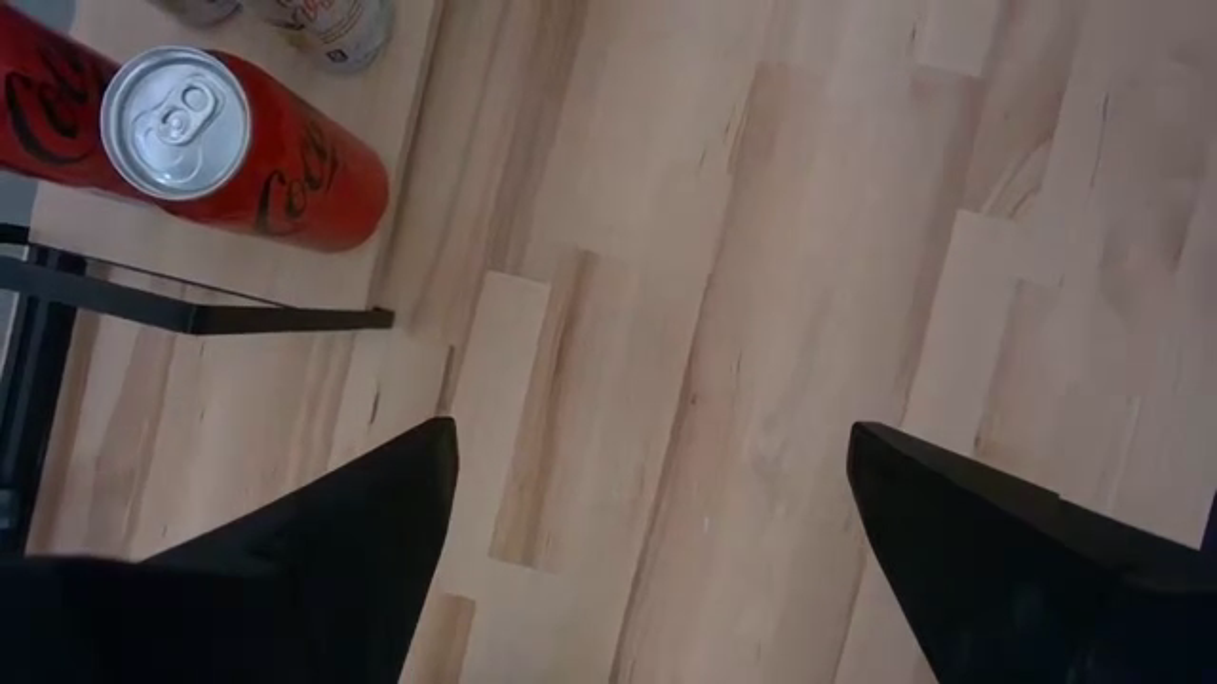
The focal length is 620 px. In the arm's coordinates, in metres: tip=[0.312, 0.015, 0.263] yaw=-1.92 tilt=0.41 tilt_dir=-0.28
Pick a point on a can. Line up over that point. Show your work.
Can: at (242, 160)
Going straight down, the gripper lands at: (643, 403)
Offset right in the image ≈ -0.143 m
Offset up in the image ≈ 0.092 m
Image right, in the arm's axes = (cos(yaw), sin(yaw)) = (cos(-1.92), sin(-1.92)) = (-0.342, -0.940)
Image up, in the arm's axes = (-sin(yaw), cos(yaw)) = (0.940, -0.342)
Move = offset right · image right + offset up · image up = -0.143 · (-0.342, -0.940) + 0.092 · (0.940, -0.342) = (0.135, 0.103) m
Goal = tip + move = (0.312, 0.015) + (0.135, 0.103) = (0.447, 0.118) m
Length of the move = √(0.135² + 0.103²) = 0.170 m
Lined up before moving (within 0.02 m)? 0.170 ≥ 0.02, so no
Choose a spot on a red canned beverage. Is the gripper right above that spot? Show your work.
Red canned beverage: at (57, 75)
Going straight down, the gripper lands at: (643, 403)
Offset right in the image ≈ -0.234 m
Offset up in the image ≈ 0.135 m
Image right, in the arm's axes = (cos(yaw), sin(yaw)) = (cos(-1.92), sin(-1.92)) = (-0.342, -0.940)
Image up, in the arm's axes = (-sin(yaw), cos(yaw)) = (0.940, -0.342)
Move = offset right · image right + offset up · image up = -0.234 · (-0.342, -0.940) + 0.135 · (0.940, -0.342) = (0.207, 0.174) m
Goal = tip + move = (0.312, 0.015) + (0.207, 0.174) = (0.519, 0.189) m
Length of the move = √(0.207² + 0.174²) = 0.270 m
Lined up (within 0.02 m)? 0.270 ≥ 0.02, so no
